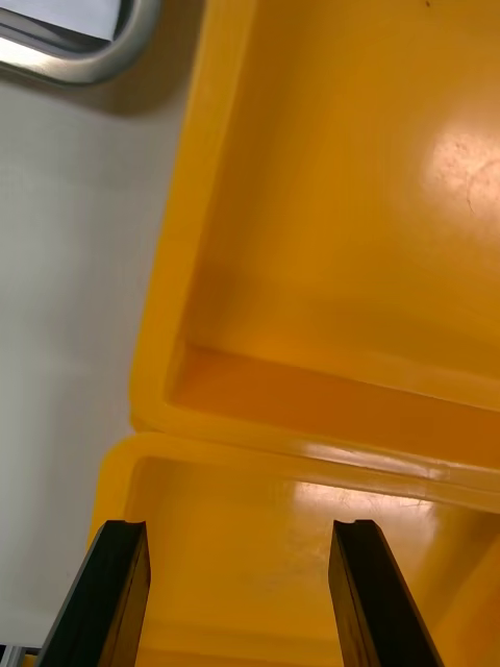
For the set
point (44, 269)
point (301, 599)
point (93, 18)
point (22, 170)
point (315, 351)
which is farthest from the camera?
point (301, 599)

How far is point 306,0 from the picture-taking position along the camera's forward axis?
0.630ft

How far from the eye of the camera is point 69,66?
195mm

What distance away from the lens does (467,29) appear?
20.1 cm

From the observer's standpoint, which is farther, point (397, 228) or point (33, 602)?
point (33, 602)

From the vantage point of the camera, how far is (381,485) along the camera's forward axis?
22.5cm

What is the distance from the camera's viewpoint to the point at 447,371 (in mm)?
277

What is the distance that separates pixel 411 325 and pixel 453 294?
3.1cm

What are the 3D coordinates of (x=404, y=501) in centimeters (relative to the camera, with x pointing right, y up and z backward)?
(12.8, -13.2, -31.9)

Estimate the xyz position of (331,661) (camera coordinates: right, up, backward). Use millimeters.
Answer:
(88, -317, -393)

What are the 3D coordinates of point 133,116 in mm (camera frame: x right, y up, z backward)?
(-54, 109, -206)

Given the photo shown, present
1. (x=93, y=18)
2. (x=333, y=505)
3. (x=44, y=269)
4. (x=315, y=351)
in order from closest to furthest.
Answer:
(x=93, y=18), (x=44, y=269), (x=315, y=351), (x=333, y=505)

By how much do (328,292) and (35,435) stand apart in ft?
0.70

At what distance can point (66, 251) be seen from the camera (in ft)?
0.75

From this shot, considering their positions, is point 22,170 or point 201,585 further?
point 201,585

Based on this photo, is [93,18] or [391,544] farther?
[391,544]

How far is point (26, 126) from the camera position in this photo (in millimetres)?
204

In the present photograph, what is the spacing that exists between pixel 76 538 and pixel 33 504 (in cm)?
4.3

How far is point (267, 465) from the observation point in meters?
0.21

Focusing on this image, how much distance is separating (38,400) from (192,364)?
0.11 metres

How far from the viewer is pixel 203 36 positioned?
5.64 inches

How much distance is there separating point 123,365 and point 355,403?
5.71 inches

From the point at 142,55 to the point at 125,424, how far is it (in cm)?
21.2
